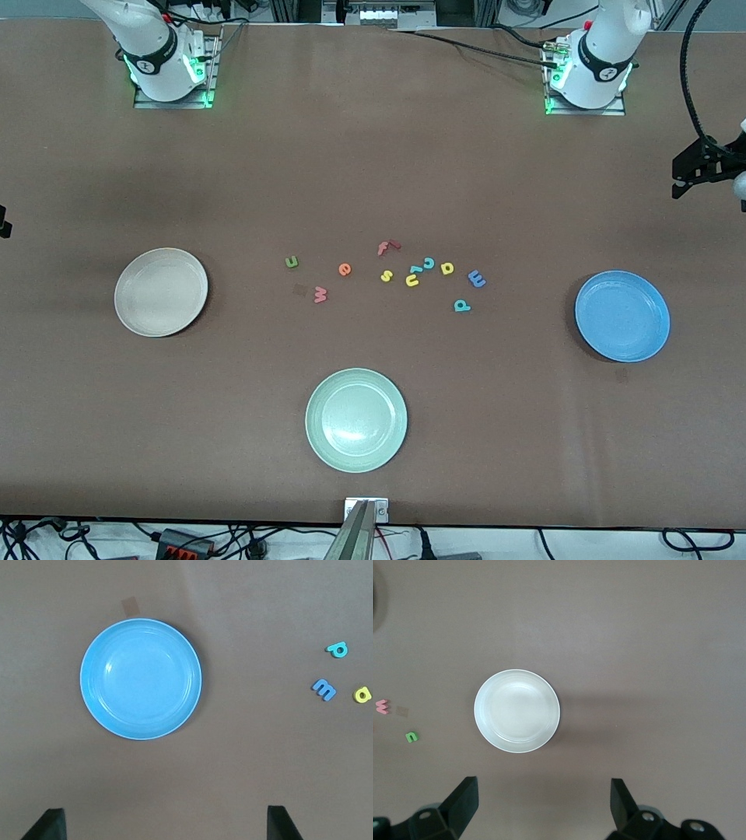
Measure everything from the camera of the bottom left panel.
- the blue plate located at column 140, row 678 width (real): 19.9 cm
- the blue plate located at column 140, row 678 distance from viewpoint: 57.1 cm
